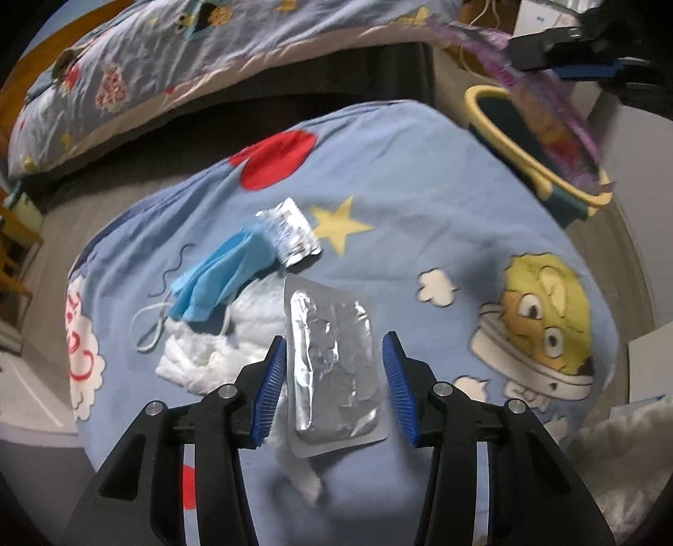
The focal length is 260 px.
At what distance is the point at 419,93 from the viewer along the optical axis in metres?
0.425

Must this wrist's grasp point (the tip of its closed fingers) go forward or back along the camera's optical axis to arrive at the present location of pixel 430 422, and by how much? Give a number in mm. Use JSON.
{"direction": "back", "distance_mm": 68}

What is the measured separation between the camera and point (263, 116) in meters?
0.649

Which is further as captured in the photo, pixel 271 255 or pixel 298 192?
pixel 298 192

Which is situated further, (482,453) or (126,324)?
(126,324)

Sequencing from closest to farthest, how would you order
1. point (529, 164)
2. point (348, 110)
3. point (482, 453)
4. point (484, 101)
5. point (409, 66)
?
point (482, 453)
point (529, 164)
point (348, 110)
point (484, 101)
point (409, 66)

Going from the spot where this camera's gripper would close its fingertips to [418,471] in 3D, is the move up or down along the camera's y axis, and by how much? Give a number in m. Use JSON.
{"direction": "down", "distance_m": 0.088}

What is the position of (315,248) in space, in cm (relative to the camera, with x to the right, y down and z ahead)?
(-1.6, -2.1, 19.1)

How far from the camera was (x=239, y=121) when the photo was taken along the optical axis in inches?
25.51

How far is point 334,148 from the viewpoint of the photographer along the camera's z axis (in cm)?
23.5

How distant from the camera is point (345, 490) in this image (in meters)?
0.121

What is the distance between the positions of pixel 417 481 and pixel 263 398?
0.413 ft

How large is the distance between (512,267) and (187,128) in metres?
0.948

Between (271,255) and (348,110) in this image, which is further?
(348,110)

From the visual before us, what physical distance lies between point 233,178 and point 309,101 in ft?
2.134

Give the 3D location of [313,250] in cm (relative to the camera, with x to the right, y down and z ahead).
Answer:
(-1.7, -2.0, 19.0)

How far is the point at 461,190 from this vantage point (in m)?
0.212

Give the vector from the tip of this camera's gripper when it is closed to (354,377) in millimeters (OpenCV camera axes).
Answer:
(9, 15, -9)

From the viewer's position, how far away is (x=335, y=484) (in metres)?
0.122

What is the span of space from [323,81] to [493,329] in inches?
20.45

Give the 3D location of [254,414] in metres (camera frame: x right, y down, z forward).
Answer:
(-0.024, 0.040, 0.065)

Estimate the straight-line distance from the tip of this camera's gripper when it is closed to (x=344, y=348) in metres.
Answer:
0.005

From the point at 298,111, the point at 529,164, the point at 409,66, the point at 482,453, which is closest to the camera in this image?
the point at 482,453

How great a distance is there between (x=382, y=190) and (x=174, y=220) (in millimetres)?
189

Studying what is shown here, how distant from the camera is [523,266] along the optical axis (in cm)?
17.9

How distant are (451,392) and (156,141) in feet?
3.370

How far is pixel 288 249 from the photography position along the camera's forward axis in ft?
0.608
